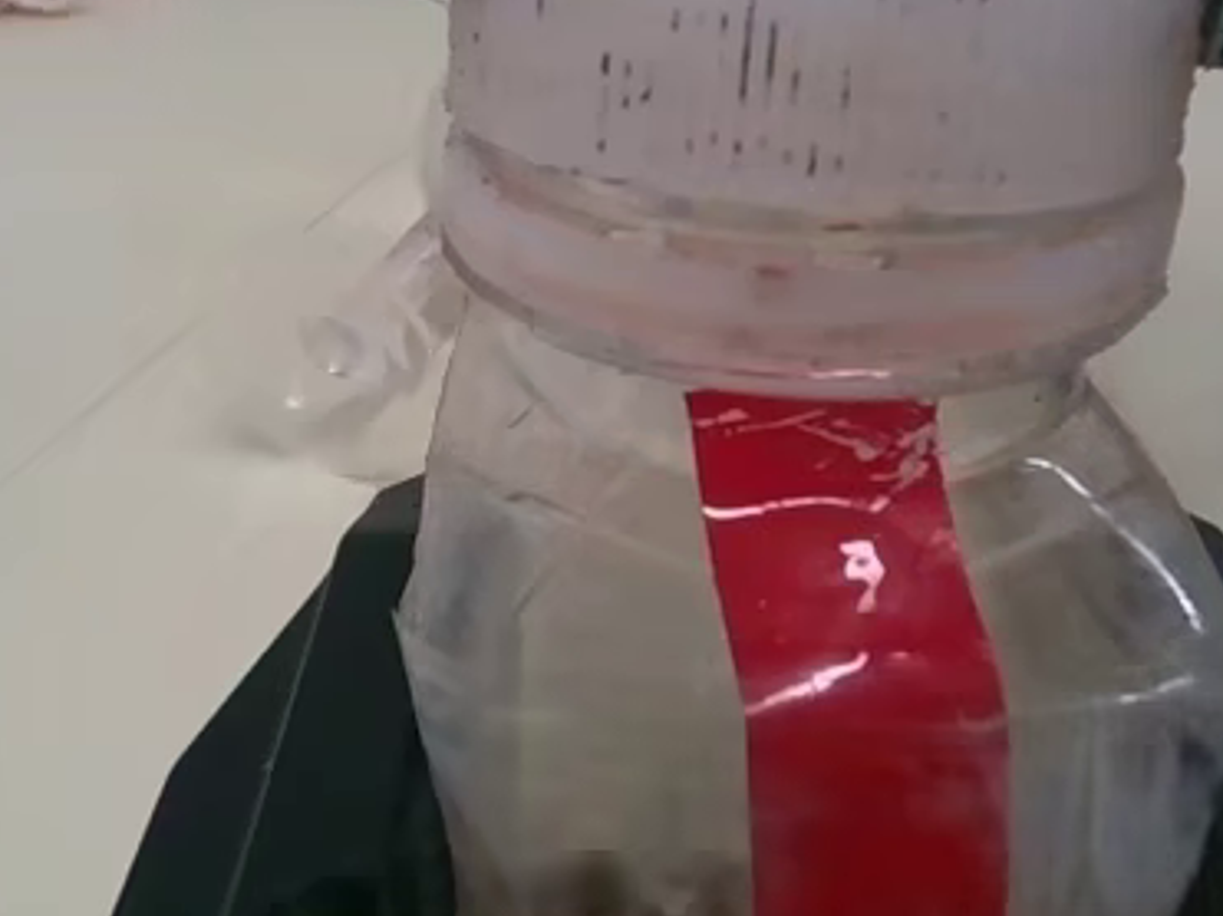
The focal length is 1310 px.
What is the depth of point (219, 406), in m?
0.341
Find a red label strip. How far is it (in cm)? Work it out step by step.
Location: (852, 772)
Edge pixels: (751, 787), (1007, 761)
Apparent size = √((1007 - 751)² + (787 - 761)²) = 257 px
Physical size ≈ 1.1 cm
Depth = focal length · physical size / apparent size = 1310 · 1.1 / 257 = 5.6 cm
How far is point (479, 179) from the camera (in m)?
0.063
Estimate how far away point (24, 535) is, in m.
0.302
